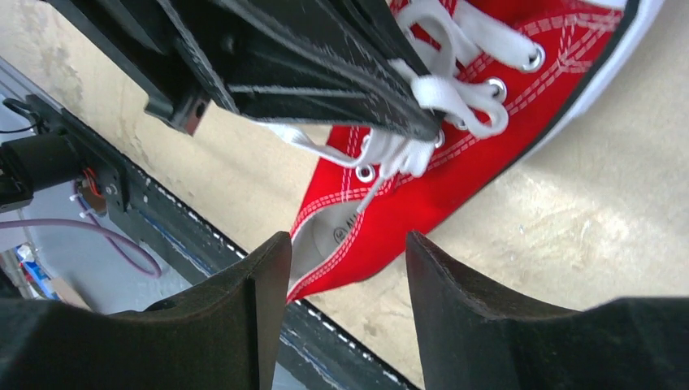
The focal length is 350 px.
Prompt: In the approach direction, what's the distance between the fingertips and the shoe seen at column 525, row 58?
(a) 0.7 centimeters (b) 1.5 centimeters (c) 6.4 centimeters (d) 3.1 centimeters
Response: d

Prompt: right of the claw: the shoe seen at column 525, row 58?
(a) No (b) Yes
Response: b

